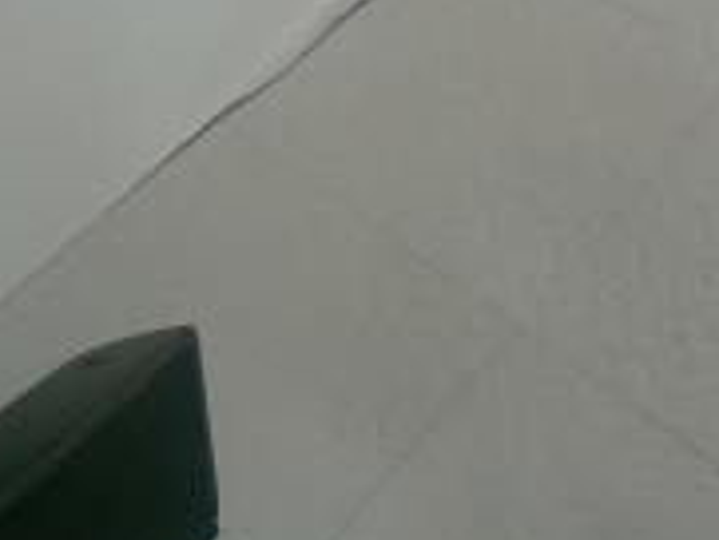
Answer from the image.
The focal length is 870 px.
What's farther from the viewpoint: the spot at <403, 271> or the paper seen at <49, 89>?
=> the paper seen at <49, 89>
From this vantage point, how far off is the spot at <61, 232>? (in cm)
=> 23.8cm
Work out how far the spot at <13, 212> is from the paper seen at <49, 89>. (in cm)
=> 4.1cm
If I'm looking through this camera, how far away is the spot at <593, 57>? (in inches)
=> 8.7in
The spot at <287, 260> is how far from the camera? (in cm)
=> 21.6cm
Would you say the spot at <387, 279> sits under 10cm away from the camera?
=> no
